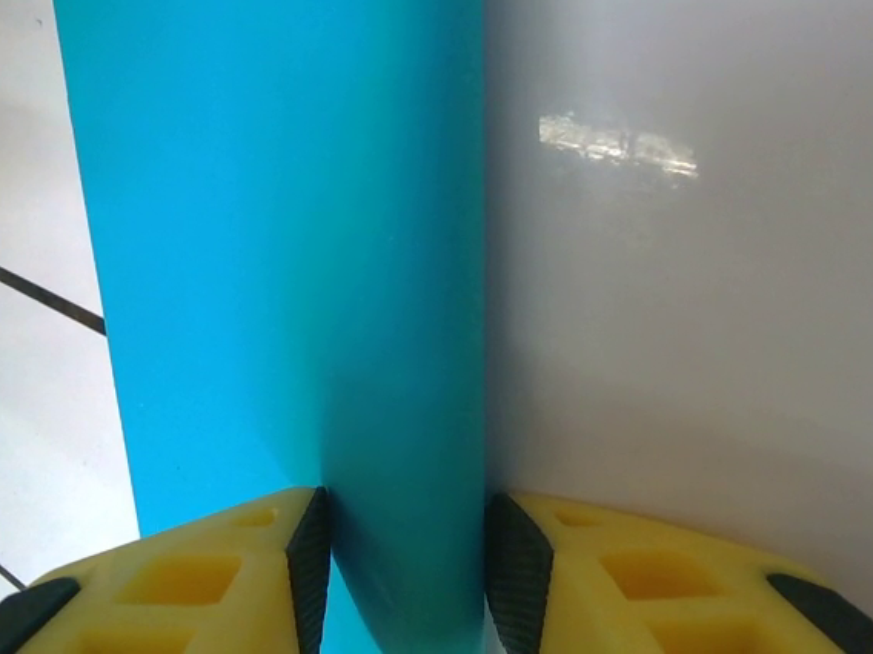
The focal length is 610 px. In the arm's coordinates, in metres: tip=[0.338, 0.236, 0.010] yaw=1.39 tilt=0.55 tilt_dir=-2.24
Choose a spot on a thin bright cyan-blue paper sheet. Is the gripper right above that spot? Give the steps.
Thin bright cyan-blue paper sheet: pixel (275, 74)
Where the gripper would land: (420, 515)
Gap right in the image ~ -0.013 m
Gap up in the image ~ 0.065 m
Image right, in the arm's axes = (cos(yaw), sin(yaw)) = (cos(1.39), sin(1.39)) = (0.180, 0.984)
Image up, in the arm's axes = (-sin(yaw), cos(yaw)) = (-0.984, 0.180)
Move = gap right * image right + gap up * image up = -0.013 * (0.180, 0.984) + 0.065 * (-0.984, 0.180) = (-0.066, -0.001) m
New position = tip + move = (0.338, 0.236) + (-0.066, -0.001) = (0.272, 0.235) m
Distance to move = sqrt((-0.066)**2 + (-0.001)**2) = 0.066 m
Lined up (within 0.02 m)? 0.066 >= 0.02, so no
